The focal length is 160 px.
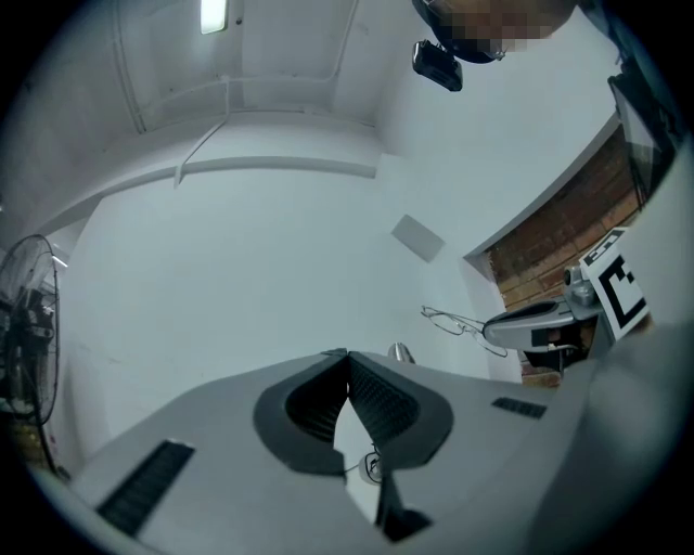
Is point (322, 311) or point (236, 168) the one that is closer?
point (322, 311)

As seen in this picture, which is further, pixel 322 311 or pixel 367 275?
pixel 367 275

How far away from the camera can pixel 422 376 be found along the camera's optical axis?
63 mm

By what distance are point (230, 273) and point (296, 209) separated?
1.294 feet

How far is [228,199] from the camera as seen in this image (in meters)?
0.642

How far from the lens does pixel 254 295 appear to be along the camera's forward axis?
0.498 meters

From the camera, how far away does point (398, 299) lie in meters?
0.612

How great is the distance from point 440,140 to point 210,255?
1158 mm

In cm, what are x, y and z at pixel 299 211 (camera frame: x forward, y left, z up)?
(69.7, 21.6, 28.6)

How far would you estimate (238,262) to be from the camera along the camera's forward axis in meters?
0.531

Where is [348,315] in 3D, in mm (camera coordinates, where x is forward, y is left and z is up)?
(543, -3, -139)

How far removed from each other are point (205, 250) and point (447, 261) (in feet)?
3.189

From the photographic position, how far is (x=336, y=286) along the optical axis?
1.904ft

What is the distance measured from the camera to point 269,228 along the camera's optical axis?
0.624 metres

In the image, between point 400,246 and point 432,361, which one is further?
point 400,246

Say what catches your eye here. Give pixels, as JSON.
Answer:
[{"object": "glasses", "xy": [462, 323]}]

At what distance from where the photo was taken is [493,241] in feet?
1.636

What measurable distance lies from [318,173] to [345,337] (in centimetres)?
87.8
